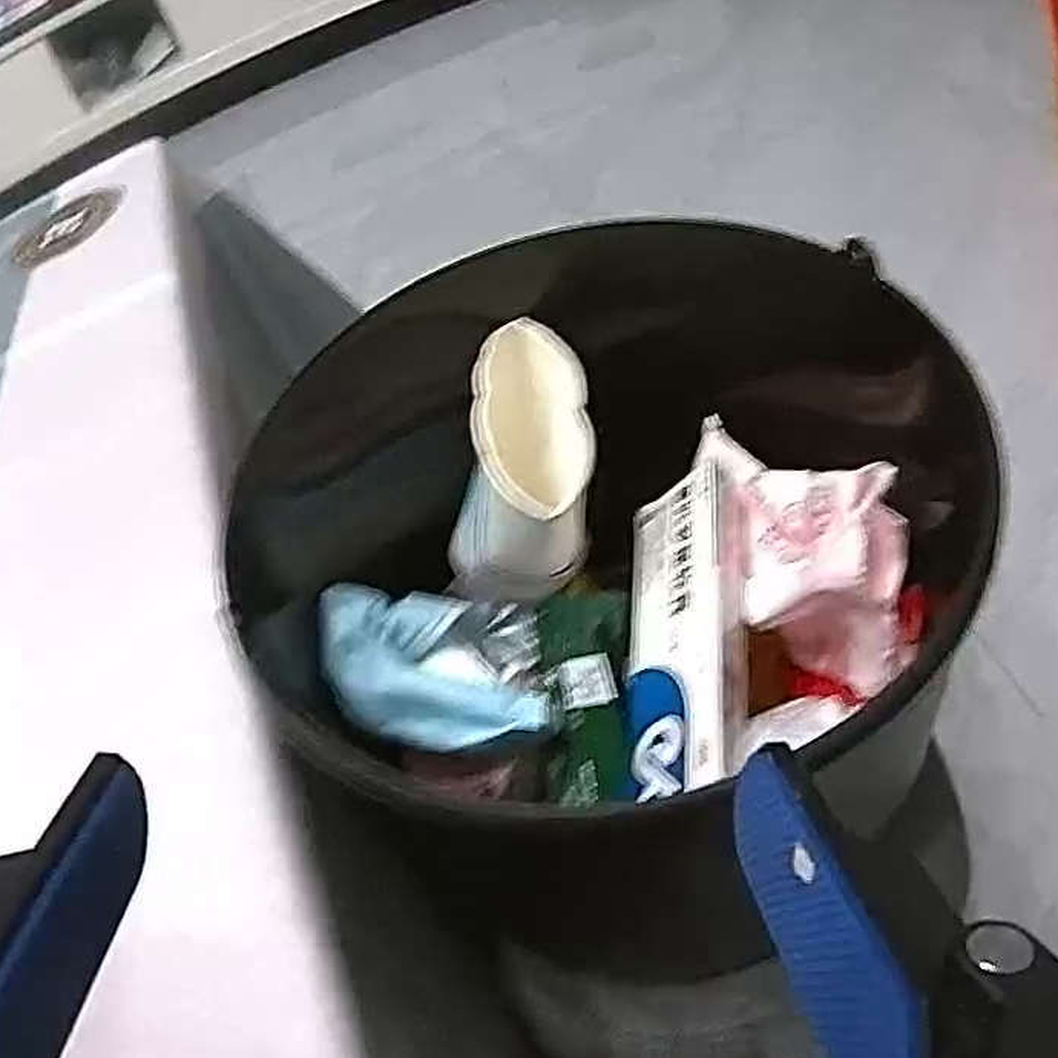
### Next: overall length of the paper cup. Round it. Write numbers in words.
Ten centimetres

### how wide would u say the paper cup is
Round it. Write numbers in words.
Four centimetres

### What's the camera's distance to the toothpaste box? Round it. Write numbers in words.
Twenty-nine centimetres

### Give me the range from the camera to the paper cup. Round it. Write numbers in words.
Thirty-one centimetres

